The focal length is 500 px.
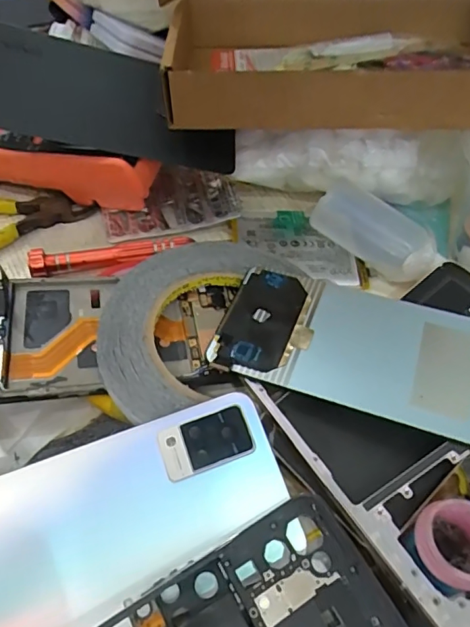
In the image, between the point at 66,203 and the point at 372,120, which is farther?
the point at 66,203

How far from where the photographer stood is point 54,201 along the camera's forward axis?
0.34m

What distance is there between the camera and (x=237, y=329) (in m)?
0.25

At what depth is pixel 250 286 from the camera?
0.876 ft

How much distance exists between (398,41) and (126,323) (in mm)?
243

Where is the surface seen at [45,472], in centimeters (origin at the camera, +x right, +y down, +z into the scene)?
(-7.9, 6.6, 20.8)

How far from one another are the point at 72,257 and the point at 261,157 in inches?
5.32

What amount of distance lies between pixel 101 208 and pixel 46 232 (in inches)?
1.52

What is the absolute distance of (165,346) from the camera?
25.8cm

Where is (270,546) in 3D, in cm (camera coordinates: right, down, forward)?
(1.3, 8.6, 18.6)

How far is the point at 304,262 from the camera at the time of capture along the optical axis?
311mm

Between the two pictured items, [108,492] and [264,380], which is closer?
[108,492]

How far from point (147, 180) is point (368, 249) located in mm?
144

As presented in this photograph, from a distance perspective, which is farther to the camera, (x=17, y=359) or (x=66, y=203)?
(x=66, y=203)

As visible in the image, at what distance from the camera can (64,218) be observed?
331 mm

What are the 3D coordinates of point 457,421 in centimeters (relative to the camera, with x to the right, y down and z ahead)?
(9.3, 4.5, 21.1)

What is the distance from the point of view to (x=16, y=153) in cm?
30.6

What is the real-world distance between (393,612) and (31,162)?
0.982 ft

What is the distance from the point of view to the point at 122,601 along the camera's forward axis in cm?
18.0

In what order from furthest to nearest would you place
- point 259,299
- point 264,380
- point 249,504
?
point 259,299, point 264,380, point 249,504

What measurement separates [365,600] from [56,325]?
0.604 feet

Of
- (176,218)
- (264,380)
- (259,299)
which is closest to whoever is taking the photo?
(264,380)

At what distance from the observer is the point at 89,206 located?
13.23 inches
